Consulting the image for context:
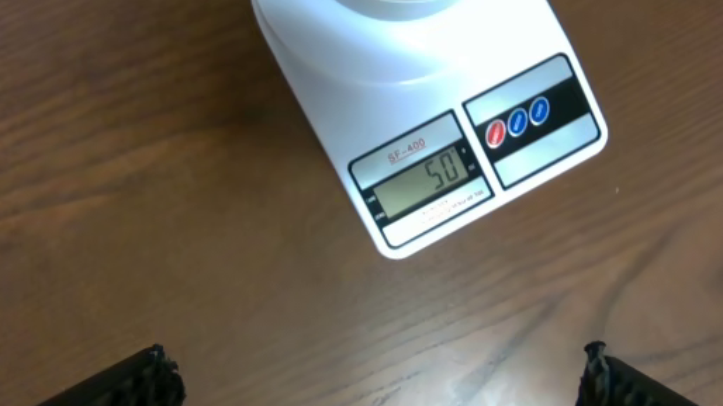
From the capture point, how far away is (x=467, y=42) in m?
0.250

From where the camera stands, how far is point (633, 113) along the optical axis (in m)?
0.276

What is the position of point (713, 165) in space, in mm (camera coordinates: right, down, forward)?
(221, -24, 274)

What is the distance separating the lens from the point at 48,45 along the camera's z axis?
280mm

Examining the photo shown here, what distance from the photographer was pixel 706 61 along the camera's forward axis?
0.278 meters

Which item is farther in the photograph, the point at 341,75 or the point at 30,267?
the point at 30,267

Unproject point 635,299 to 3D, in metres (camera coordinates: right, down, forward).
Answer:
(0.168, 0.059, 0.268)

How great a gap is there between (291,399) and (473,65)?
21.9 cm

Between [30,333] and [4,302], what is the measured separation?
2.3cm

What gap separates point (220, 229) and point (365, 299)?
95mm

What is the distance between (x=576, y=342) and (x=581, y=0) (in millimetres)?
211

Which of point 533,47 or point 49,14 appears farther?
point 49,14

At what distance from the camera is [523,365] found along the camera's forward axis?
0.872ft

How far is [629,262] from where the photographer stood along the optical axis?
0.270 metres

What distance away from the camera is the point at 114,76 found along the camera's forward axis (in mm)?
279

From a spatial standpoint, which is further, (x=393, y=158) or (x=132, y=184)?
(x=132, y=184)

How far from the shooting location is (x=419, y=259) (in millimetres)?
271
